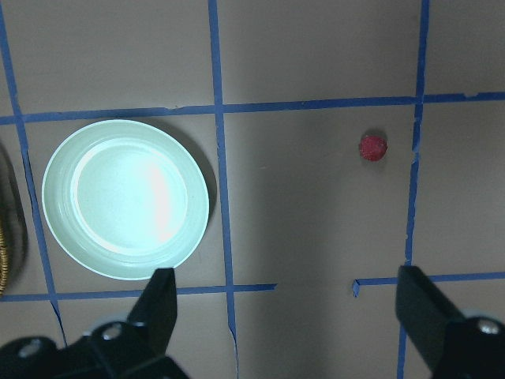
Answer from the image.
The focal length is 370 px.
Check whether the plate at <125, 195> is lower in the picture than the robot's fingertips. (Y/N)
N.
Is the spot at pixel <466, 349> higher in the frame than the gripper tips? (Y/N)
N.
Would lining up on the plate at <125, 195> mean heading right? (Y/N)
N.
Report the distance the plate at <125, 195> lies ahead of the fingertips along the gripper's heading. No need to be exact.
In the gripper's forward direction, the gap from the tips to the plate at <125, 195> measures 30 centimeters.
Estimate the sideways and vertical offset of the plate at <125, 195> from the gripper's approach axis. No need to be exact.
The sideways and vertical offset from the gripper's axis to the plate at <125, 195> is 18 centimeters to the left and 3 centimeters down.
